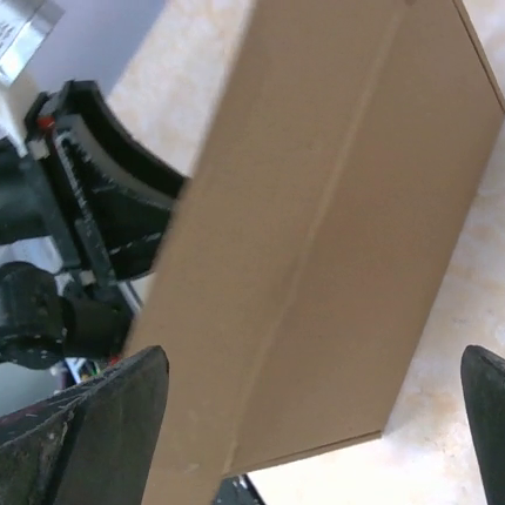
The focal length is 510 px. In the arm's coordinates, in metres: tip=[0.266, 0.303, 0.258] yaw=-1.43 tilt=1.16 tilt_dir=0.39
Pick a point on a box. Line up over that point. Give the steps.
Box: pixel (301, 263)
Where the gripper would land: (490, 381)
Gap right in the picture ≈ -0.041 m
Gap up in the picture ≈ 0.047 m
Picture right, in the arm's axes = (cos(yaw), sin(yaw)) = (cos(-1.43), sin(-1.43)) = (0.140, -0.990)
Picture up, in the arm's axes = (-sin(yaw), cos(yaw)) = (0.990, 0.140)
Move = gap right · picture right + gap up · picture up = -0.041 · (0.140, -0.990) + 0.047 · (0.990, 0.140) = (0.041, 0.047) m
New position = tip + move = (0.266, 0.303) + (0.041, 0.047) = (0.307, 0.350) m
Length of the move = √(0.041² + 0.047²) = 0.062 m
Lined up before the move (within 0.02 m)? 0.062 ≥ 0.02, so no
